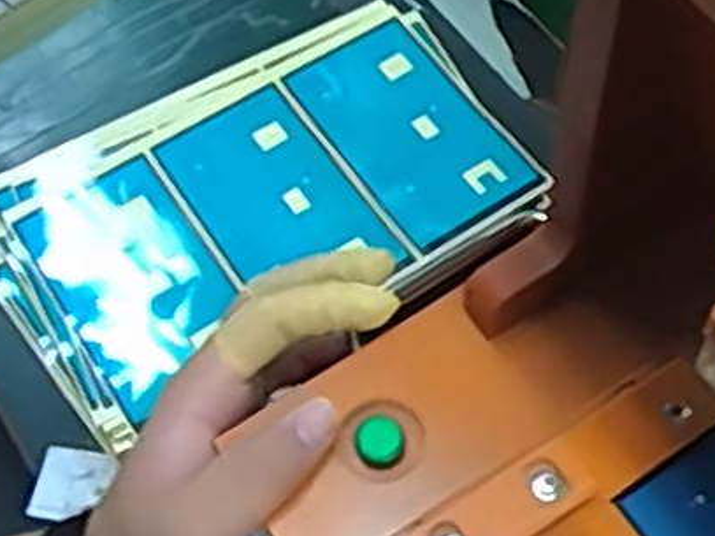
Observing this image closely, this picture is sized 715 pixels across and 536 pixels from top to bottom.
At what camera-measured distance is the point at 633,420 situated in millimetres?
370

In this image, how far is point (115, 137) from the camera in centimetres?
58.4

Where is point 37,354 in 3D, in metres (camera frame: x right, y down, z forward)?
(-0.148, 0.040, 0.547)

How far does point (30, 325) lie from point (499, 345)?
24.9 cm

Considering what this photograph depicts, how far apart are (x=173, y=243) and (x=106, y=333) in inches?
2.10

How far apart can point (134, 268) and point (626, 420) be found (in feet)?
0.919

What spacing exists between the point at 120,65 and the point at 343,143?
149 mm

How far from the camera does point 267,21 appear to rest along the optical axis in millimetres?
662

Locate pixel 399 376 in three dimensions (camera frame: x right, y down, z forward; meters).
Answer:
(0.015, 0.038, 0.415)

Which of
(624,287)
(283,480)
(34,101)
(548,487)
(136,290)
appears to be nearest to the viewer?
(548,487)

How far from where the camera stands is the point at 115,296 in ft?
1.849

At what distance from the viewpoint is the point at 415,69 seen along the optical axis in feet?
1.977

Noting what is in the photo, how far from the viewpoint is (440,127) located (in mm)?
582

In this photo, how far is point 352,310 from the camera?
0.417 m

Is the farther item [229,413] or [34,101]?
[34,101]

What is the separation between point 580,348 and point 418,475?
7.5cm

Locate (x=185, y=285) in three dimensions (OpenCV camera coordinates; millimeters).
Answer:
(-82, 8, 564)

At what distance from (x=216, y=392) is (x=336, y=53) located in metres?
0.254

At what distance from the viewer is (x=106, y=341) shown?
0.557 metres

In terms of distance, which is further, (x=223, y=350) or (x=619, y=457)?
(x=223, y=350)

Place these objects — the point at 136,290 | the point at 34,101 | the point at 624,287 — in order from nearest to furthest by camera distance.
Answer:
the point at 624,287 < the point at 136,290 < the point at 34,101

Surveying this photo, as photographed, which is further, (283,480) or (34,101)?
(34,101)

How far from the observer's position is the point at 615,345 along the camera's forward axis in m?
0.423
